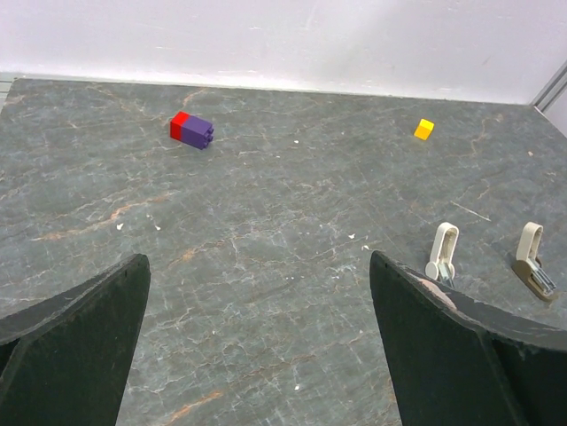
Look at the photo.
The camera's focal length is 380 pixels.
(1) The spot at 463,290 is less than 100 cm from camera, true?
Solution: Yes.
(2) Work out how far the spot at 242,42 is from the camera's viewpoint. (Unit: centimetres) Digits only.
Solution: 68.8
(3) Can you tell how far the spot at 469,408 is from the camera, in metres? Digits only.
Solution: 0.080
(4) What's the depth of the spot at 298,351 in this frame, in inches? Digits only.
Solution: 16.8
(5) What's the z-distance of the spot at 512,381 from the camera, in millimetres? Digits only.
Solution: 67
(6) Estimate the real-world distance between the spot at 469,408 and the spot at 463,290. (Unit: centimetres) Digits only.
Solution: 50.2
